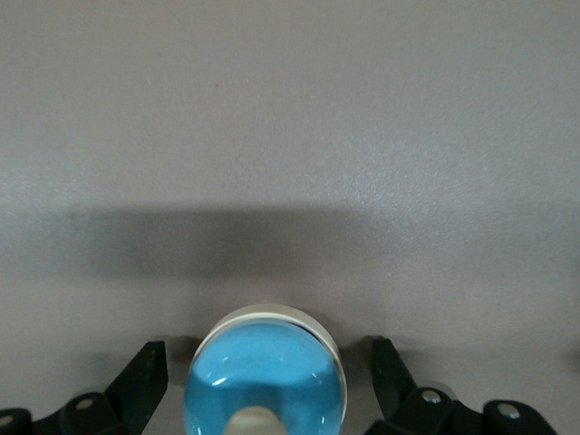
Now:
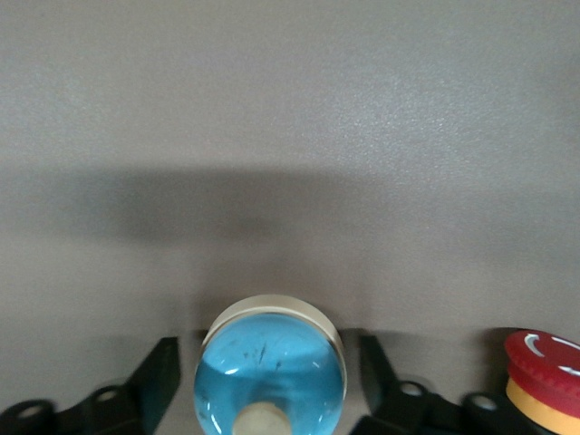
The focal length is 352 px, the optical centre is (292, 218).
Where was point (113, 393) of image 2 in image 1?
on the gripper
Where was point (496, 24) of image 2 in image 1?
[438, 315]
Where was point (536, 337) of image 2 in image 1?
out of view
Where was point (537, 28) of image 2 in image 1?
[476, 318]
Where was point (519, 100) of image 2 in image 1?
[469, 381]
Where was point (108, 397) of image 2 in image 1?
on the gripper
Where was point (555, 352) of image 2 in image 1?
out of view
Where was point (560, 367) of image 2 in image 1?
out of view
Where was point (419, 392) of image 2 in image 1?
on the gripper
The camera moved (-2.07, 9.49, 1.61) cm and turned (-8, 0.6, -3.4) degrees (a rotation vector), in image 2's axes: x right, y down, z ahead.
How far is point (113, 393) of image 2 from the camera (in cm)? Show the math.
In image 1: it moves with the camera, so can't triangulate
Depth by eye ≈ 10.8 cm
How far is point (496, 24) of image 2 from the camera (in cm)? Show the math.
In image 1: (438, 315)
Lens distortion: small
Without the rotation = (438, 315) rotated by (8, -0.6, 3.4) degrees = (425, 271)
Shift in y = 271 - 24 = 247 px
Pixels from centre = 271 - 218 = 53 px
Depth = (focal length × move down - pixels from centre × move ahead) / shift = (352 × 9.49 - 53 × 1.61) / 247 = (3340.48 - 85.33) / 247 = 3255.15 / 247 = 13.2 cm
